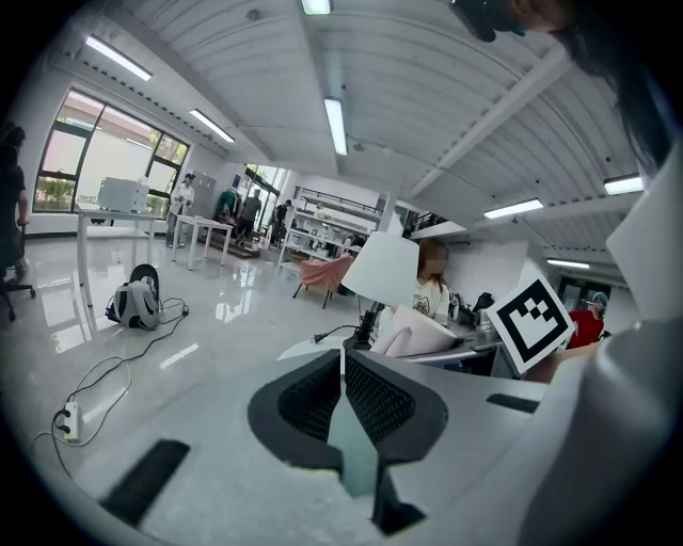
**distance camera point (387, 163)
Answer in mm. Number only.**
2816

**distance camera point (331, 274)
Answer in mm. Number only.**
2283

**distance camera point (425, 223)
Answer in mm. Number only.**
5178

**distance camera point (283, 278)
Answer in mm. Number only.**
3024

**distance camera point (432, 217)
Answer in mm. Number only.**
4932

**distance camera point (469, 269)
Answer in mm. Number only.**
4679

